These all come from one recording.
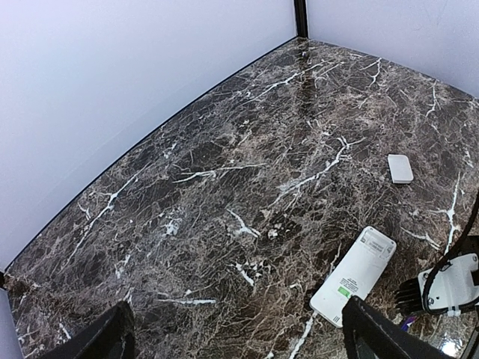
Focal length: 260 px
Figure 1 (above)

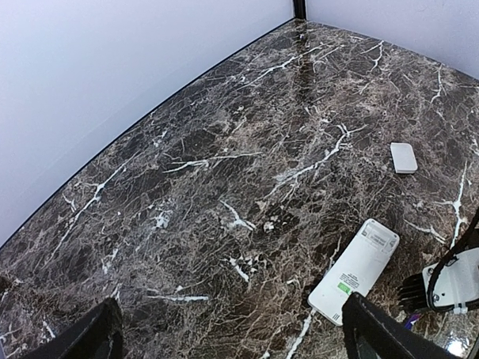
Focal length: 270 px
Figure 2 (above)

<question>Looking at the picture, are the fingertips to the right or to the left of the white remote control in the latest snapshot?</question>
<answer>Left</answer>
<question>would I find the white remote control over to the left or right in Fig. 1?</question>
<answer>Right</answer>
